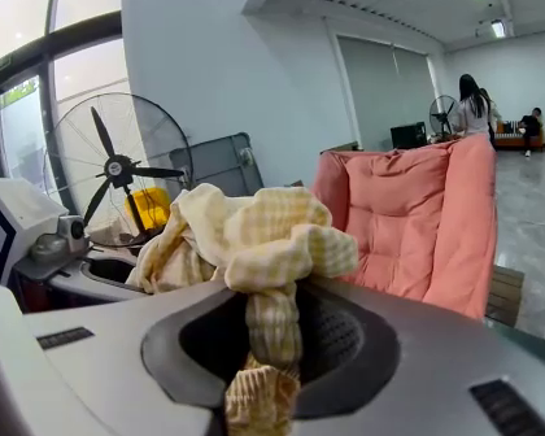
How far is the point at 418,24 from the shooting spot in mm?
2037

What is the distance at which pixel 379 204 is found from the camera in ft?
2.233

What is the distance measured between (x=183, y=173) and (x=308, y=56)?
199.3cm

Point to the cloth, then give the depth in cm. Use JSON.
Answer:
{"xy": [264, 327], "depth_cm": 9.2}

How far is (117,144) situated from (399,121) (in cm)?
396.1

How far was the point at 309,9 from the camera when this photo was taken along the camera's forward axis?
60.60 inches

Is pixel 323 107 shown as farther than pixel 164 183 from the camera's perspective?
Yes

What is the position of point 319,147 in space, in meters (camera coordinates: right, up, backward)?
(0.555, 0.803, -2.134)

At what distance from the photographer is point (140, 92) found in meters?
1.290

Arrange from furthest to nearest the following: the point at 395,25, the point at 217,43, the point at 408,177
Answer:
the point at 395,25 → the point at 217,43 → the point at 408,177

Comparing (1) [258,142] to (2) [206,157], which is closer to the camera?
(2) [206,157]

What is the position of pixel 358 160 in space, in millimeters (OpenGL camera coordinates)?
(351, 223, -732)

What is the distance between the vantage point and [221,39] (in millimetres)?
1384

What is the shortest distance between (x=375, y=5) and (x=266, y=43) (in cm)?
203.7

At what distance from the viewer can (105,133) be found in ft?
2.521

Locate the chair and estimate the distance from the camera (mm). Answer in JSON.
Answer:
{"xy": [419, 218], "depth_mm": 572}

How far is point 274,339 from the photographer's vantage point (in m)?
0.092

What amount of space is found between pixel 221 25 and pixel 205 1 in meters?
0.336

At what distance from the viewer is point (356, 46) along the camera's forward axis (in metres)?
2.129
